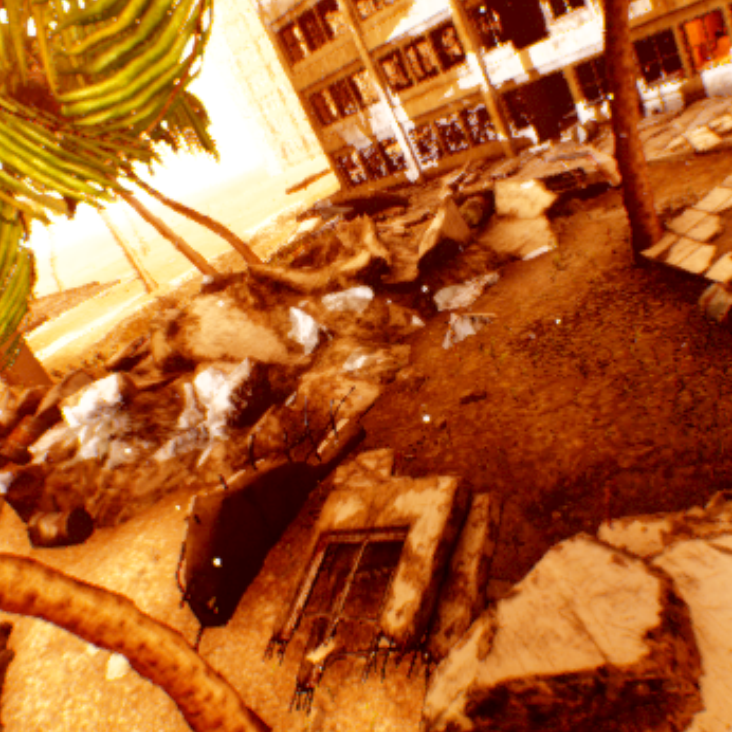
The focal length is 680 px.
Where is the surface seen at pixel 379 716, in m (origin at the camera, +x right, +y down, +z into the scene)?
(0.12, 2.85, 5.66)

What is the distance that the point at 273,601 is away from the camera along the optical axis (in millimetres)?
7076

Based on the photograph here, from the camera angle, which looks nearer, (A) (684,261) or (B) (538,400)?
(B) (538,400)

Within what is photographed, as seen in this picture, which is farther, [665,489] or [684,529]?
[665,489]

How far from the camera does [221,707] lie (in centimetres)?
535

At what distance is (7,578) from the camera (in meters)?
3.97

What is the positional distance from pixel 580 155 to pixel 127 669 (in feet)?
44.5

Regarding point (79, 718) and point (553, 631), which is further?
point (79, 718)

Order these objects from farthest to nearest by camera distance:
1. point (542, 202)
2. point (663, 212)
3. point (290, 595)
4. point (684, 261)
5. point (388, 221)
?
point (388, 221) > point (542, 202) > point (663, 212) > point (684, 261) > point (290, 595)

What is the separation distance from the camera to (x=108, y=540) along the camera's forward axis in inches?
402

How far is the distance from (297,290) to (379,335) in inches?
90.9

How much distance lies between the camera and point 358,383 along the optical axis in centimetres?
1123

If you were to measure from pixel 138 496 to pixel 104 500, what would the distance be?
1.82ft

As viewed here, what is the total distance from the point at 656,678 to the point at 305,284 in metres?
10.8

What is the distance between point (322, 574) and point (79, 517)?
518 cm

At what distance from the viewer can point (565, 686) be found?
12.6 ft

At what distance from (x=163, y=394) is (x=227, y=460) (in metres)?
2.39

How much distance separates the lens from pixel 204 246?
46.5m

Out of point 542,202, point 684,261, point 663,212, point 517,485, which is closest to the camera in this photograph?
point 517,485

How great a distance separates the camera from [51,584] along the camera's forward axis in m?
4.23

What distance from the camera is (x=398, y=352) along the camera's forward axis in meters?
11.7

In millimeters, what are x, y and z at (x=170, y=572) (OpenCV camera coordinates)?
(-2269, 2380, 8040)

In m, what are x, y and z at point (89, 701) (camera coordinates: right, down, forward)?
(-2.70, 3.26, 6.84)
